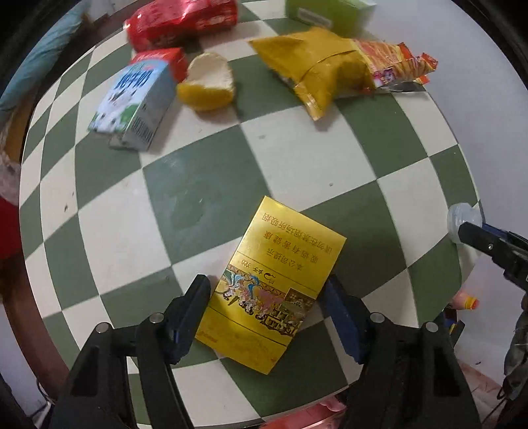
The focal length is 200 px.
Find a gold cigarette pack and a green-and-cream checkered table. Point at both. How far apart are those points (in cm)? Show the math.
Gold cigarette pack: pixel (284, 264), depth ≈ 10.9 cm
Green-and-cream checkered table: pixel (205, 198), depth ≈ 12.6 cm
Offset across the image ≈ 6.3 cm
Depth offset = 12.6 - 10.9 = 1.7 cm
Distance = √(offset across the image² + depth offset²) = √(6.3² + 1.7²) = 6.5 cm
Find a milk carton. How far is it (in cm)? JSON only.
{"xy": [135, 99], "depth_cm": 9.7}
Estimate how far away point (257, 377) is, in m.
0.119
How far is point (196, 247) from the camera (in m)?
0.124
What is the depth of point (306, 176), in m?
0.131
